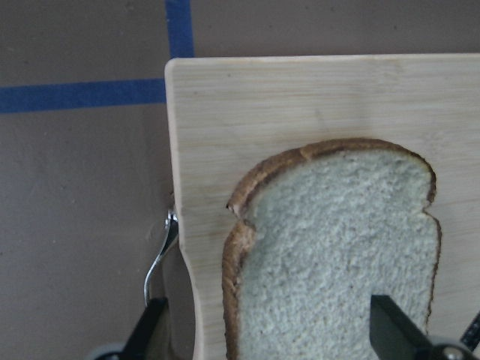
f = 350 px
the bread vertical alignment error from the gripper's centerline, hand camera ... 3.7 cm up
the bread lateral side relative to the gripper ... right
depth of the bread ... 15.4 cm
